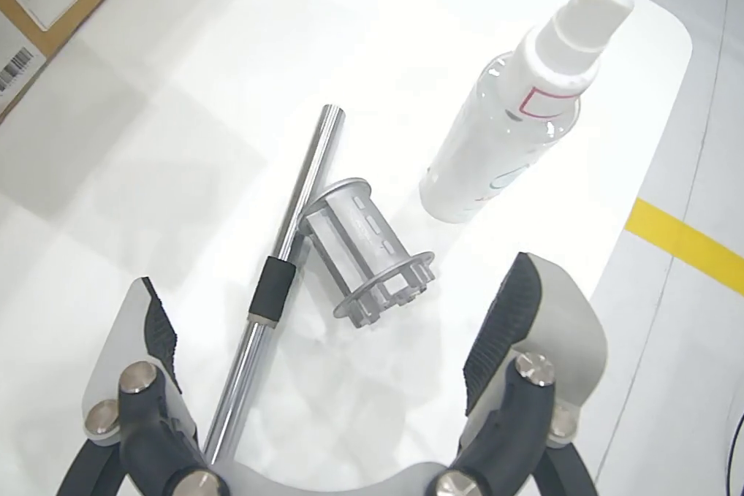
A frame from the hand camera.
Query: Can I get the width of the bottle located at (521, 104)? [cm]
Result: 3.7
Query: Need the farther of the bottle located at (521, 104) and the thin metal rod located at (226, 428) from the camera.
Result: thin metal rod
